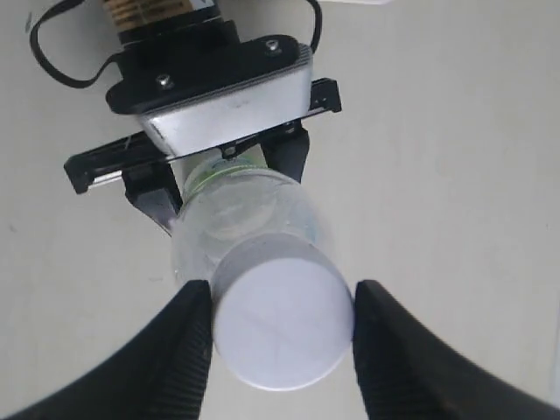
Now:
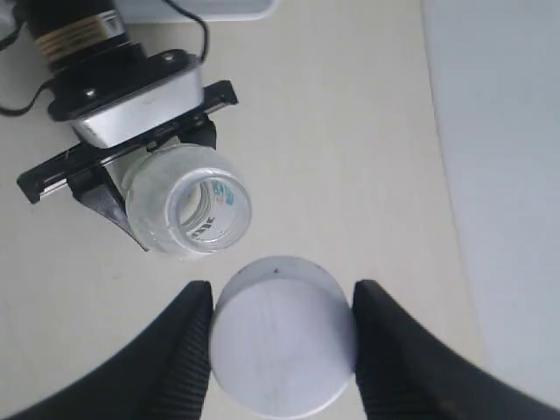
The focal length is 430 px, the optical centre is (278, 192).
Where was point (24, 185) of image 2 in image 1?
[72, 172]
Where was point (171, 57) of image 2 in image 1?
[276, 46]
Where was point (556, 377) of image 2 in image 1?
out of view
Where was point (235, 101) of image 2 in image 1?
[338, 109]
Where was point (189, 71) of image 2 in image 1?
[298, 68]
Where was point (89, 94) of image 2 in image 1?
[163, 83]
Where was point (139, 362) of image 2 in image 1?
on the gripper
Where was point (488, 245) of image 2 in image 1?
out of view
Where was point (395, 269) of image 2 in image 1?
[479, 338]
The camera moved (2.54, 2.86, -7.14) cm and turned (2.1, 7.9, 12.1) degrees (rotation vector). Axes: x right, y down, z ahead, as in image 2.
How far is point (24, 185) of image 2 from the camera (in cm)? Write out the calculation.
In image 1: (72, 172)
Lens distortion: small
Corrected for the turn = (72, 172) rotated by (-2.1, -7.9, -12.1) degrees = (-4, 240)
Parallax in y = 240 - 185 = 55 px
Pixels from centre = 240 - 192 = 48 px
Depth = (focal length * move down - pixels from centre * move ahead) / parallax = (430 * 2.86 - 48 * (-7.14)) / 55 = (1229.8 - (-342.72)) / 55 = 1572.52 / 55 = 28.6 cm
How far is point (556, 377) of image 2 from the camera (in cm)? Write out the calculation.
In image 1: out of view, so can't triangulate
Depth by eye ≈ 49.7 cm
